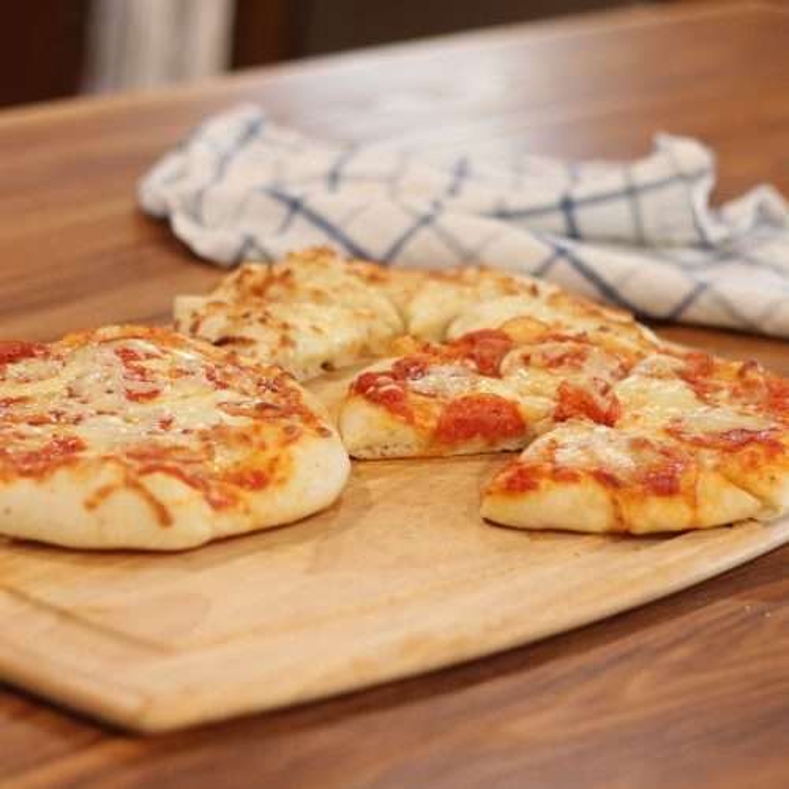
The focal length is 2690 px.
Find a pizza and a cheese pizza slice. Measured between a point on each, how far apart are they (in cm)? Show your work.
Pizza: pixel (338, 308), depth: about 117.0 cm
Cheese pizza slice: pixel (478, 393), depth: about 107.5 cm
Gap across the image: about 6.9 cm
Depth gap = 117.0 - 107.5 = 9.5 cm
Total distance = sqrt(gap across the image^2 + depth gap^2) = sqrt(6.9^2 + 9.5^2) = 11.7 cm
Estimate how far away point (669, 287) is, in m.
1.260
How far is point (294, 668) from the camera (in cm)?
90.5
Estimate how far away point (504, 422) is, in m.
1.067
